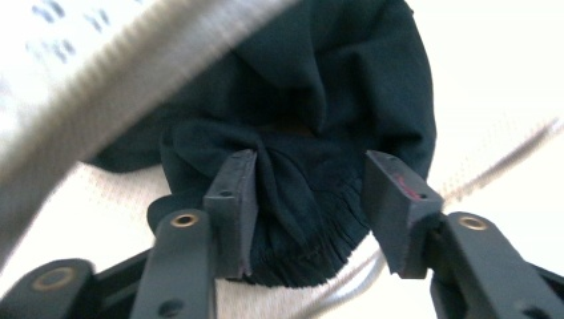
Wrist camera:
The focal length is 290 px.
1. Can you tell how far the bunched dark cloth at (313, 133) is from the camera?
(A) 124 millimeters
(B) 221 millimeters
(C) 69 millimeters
A
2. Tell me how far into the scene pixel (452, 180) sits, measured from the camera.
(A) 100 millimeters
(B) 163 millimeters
B
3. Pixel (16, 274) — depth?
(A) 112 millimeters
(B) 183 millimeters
A
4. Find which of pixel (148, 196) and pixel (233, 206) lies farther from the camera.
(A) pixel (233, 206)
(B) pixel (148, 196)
B
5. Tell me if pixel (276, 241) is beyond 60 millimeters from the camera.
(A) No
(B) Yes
B
